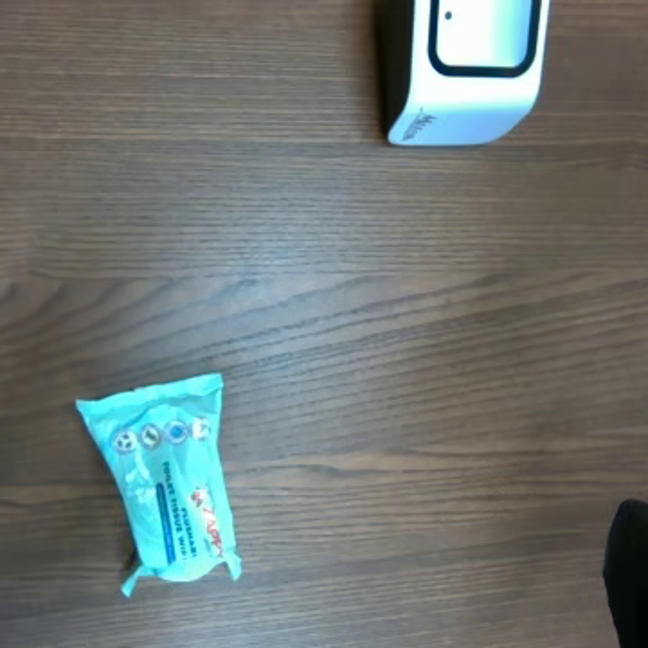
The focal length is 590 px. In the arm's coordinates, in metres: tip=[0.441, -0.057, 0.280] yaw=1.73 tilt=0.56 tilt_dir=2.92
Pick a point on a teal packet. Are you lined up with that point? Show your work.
Teal packet: at (153, 423)
Spot straight below the gripper: (189, 405)
Error right in the picture ≈ -0.021 m
Error up in the picture ≈ -0.011 m
Picture right, in the arm's axes = (cos(yaw), sin(yaw)) = (cos(1.73), sin(1.73)) = (-0.159, 0.987)
Picture up, in the arm's axes = (-sin(yaw), cos(yaw)) = (-0.987, -0.159)
Move = error right · picture right + error up · picture up = -0.021 · (-0.159, 0.987) + (-0.011) · (-0.987, -0.159) = (0.014, -0.019) m
Goal = tip + move = (0.441, -0.057) + (0.014, -0.019) = (0.455, -0.076) m
Distance to move = √(0.014² + (-0.019)²) = 0.024 m
Lined up (within 0.02 m)? 0.024 ≥ 0.02, so no
